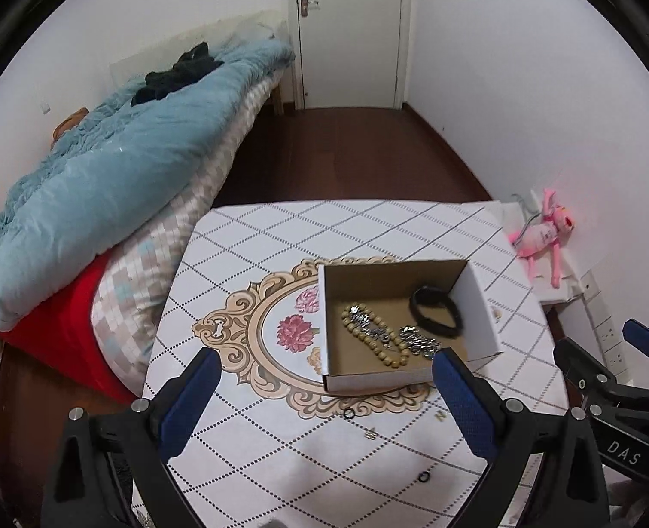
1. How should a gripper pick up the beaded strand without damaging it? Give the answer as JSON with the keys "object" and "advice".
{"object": "beaded strand", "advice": "Grasp it gently, lift it slowly straight up, and avoid tugging if it catches on the metal chain beside it."}
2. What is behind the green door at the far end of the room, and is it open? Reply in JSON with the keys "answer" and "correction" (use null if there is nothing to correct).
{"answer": "The door is closed, so what is behind it can't be seen.", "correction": "The door is white, not green."}
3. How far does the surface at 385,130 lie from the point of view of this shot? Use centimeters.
approx. 165.2 centimetres
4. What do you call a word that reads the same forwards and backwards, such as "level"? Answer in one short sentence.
It is called a palindrome.
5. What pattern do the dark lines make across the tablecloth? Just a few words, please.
A diamond lattice
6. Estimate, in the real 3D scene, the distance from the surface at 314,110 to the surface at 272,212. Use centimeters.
approx. 191.2 centimetres
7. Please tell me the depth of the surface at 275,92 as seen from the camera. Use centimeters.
approx. 171.6 centimetres
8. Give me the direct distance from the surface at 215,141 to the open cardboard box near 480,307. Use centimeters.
approx. 62.1 centimetres
